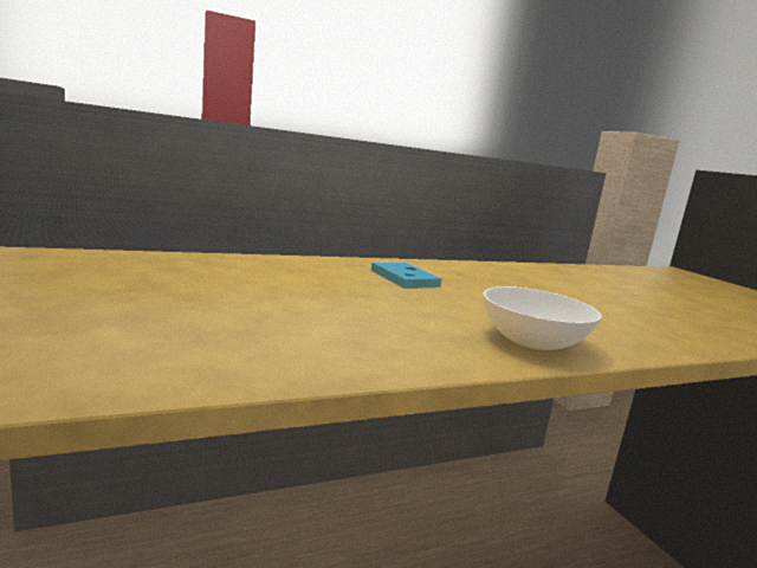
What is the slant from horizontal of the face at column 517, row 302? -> 63°
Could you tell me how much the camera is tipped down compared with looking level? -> 15°
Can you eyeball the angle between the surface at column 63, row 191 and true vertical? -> 0°
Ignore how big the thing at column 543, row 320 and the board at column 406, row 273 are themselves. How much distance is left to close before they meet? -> 18.1 cm
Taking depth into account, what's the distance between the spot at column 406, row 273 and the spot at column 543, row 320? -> 34.8 cm
